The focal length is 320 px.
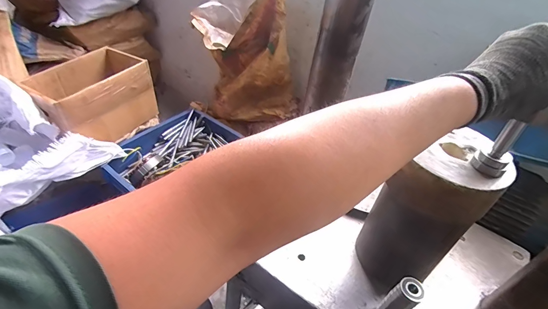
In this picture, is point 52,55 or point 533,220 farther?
point 52,55

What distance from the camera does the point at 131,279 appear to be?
0.17 meters

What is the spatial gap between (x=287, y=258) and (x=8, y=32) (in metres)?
1.34

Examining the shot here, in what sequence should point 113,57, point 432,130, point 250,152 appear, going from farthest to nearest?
point 113,57
point 432,130
point 250,152

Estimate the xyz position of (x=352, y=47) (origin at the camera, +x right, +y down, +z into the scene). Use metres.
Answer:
(0.110, -0.151, 0.452)

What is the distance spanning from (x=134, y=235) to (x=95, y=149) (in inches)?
31.79

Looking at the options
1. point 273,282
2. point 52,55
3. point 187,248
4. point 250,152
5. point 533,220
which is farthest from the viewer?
point 52,55

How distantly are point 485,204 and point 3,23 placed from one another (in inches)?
61.94

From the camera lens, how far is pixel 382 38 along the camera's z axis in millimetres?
1020

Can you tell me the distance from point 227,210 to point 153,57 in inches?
63.95

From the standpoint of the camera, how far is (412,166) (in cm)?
41.5

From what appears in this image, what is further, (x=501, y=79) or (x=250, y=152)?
(x=501, y=79)

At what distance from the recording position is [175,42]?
158.4 cm

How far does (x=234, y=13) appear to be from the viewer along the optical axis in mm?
1193

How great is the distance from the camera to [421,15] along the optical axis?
94.6 cm

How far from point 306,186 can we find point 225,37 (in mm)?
1086

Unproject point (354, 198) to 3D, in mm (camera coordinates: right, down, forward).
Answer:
(64, 36, 256)

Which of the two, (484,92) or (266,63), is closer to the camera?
(484,92)

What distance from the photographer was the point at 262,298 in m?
0.63

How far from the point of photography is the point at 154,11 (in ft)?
5.07

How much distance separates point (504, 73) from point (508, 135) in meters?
0.12

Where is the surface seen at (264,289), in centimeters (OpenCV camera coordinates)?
(-1.9, 26.6, 62.0)

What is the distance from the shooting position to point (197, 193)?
0.640 ft
